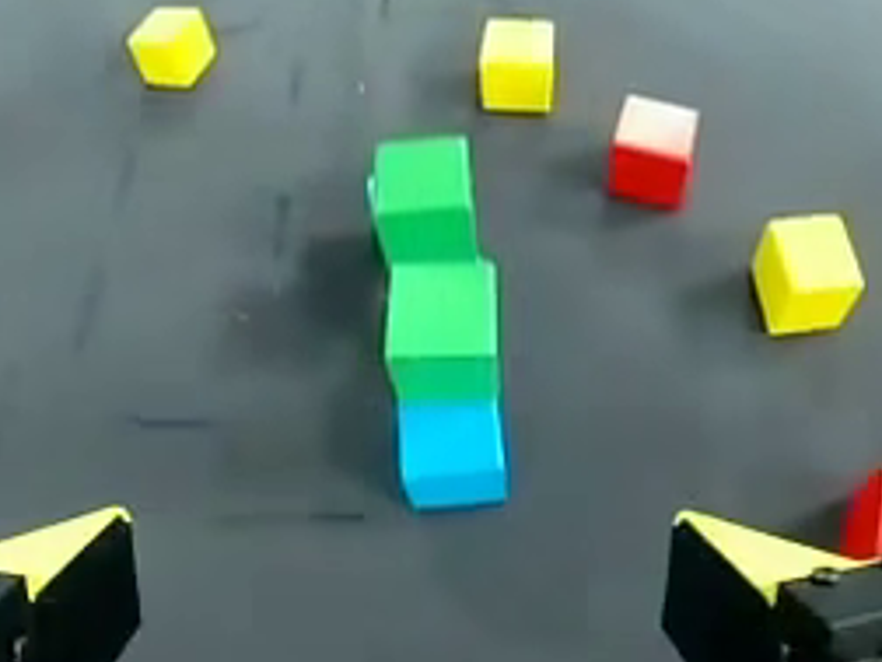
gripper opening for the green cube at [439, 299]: 3 centimetres
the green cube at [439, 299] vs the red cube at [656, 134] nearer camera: The green cube
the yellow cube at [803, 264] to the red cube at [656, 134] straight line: 7 centimetres
